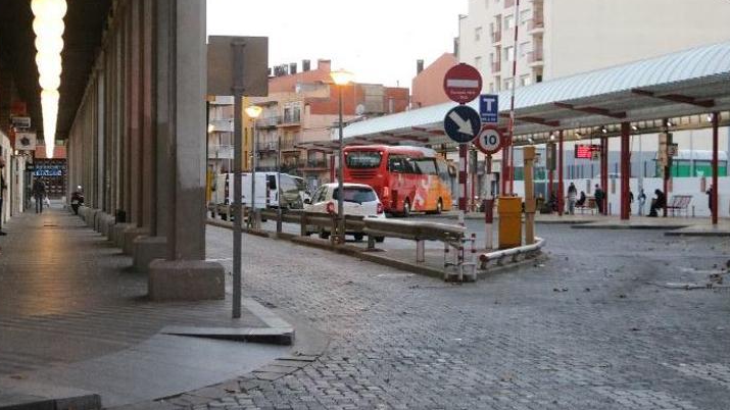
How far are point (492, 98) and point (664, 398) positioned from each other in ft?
47.9

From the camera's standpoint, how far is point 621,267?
62.8 feet

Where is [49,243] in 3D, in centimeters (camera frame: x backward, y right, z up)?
(-2411, -729, -88)

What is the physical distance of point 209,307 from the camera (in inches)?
459

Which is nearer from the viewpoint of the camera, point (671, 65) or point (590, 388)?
point (590, 388)

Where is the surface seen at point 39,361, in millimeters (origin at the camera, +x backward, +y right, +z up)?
(-7999, -2492, -1199)

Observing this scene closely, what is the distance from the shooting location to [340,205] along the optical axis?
85.6 ft

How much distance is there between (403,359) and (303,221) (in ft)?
60.9

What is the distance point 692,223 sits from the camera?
3610 cm

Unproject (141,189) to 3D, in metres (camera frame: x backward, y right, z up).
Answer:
(-19.02, -4.07, 0.29)

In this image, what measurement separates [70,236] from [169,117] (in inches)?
623

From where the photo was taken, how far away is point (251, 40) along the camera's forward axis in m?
10.7

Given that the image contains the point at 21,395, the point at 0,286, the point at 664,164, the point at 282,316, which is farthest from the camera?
the point at 664,164

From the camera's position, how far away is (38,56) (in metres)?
20.3

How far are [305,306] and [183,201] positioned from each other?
199cm

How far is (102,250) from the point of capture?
2162 cm

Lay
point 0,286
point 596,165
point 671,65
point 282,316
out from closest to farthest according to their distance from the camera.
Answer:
point 282,316
point 0,286
point 671,65
point 596,165

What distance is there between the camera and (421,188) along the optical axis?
51618mm

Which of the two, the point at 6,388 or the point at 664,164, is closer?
the point at 6,388

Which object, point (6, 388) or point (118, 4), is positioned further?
point (118, 4)

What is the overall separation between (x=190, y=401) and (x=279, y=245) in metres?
19.4

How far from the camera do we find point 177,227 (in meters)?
12.6

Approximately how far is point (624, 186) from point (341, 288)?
26.9 meters
